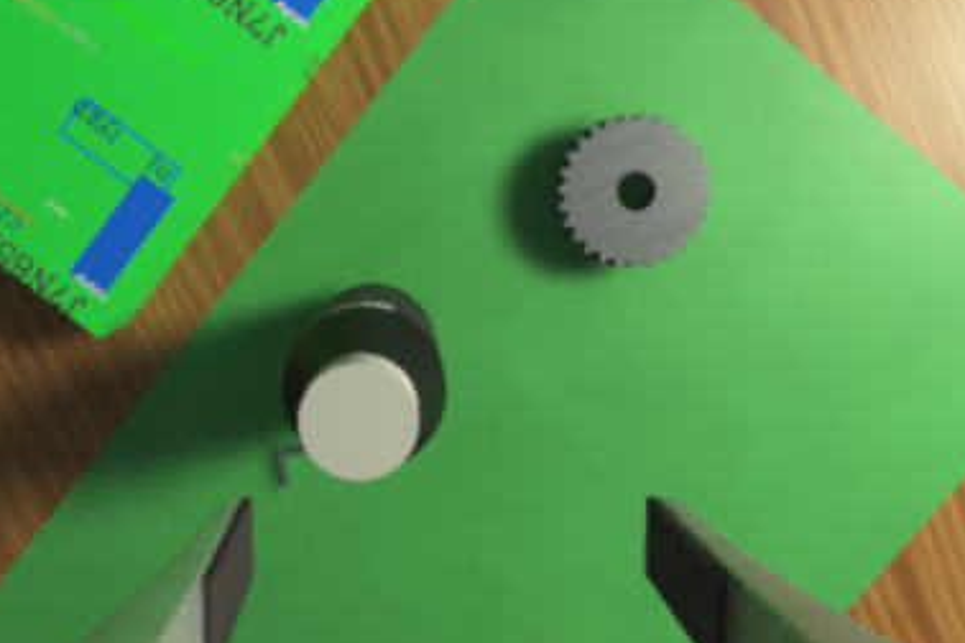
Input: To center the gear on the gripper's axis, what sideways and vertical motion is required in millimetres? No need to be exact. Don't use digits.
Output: right: eighty-five millimetres and up: sixty-two millimetres
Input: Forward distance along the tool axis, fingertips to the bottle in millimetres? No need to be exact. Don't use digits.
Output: seventy-three millimetres
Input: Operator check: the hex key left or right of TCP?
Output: left
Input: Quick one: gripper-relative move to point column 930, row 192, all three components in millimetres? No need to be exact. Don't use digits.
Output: right: one hundred ninety millimetres, up: fifty-eight millimetres and forward: one hundred seventy-nine millimetres
